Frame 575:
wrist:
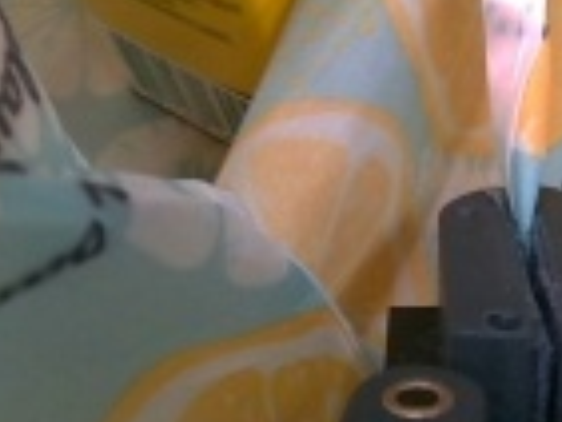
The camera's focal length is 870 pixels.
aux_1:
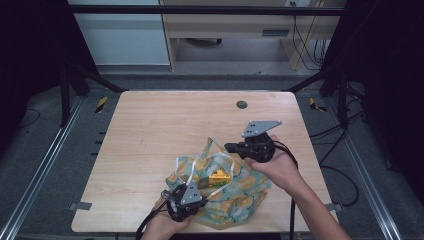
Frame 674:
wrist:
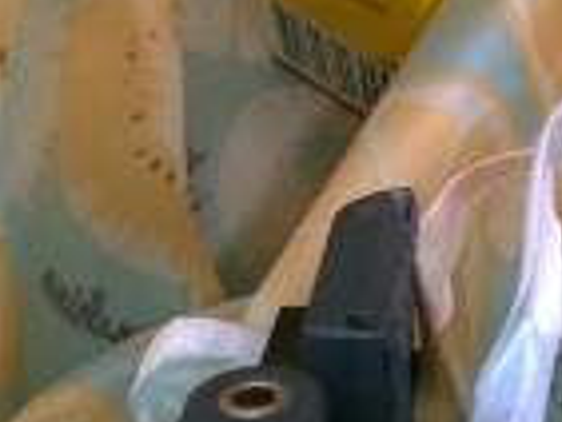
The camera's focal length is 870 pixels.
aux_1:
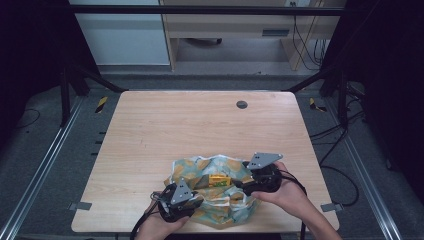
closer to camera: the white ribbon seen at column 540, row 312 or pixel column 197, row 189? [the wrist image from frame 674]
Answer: Going with the white ribbon seen at column 540, row 312.
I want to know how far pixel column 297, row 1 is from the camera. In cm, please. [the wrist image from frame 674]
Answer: Its depth is about 16.2 cm.
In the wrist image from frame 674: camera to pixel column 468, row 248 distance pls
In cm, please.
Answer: Maybe 10.1 cm.
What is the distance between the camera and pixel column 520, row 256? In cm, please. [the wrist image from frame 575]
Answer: Its depth is about 8.7 cm.
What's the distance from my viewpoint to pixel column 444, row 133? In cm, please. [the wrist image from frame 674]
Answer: Approximately 10.6 cm.
